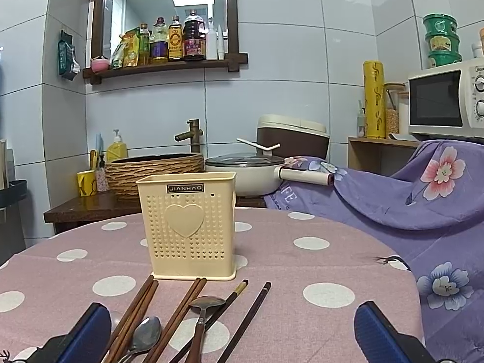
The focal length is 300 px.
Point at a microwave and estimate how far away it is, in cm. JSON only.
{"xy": [450, 97], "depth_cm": 72.5}
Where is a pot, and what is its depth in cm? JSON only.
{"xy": [262, 172], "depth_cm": 96.0}
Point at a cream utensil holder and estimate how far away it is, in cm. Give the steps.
Position in the image: (188, 210)
Opposite edges: (145, 226), (234, 226)
Size in pixels = 234 - 145 = 89 px
True size ≈ 13.3 cm
Distance from the camera = focal length * true size / size in pixels = 300 * 13.3 / 89 = 44.8 cm
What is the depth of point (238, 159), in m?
1.046
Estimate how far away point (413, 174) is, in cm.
81.4
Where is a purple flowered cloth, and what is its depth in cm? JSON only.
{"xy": [464, 210], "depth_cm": 55.0}
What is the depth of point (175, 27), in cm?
114.2
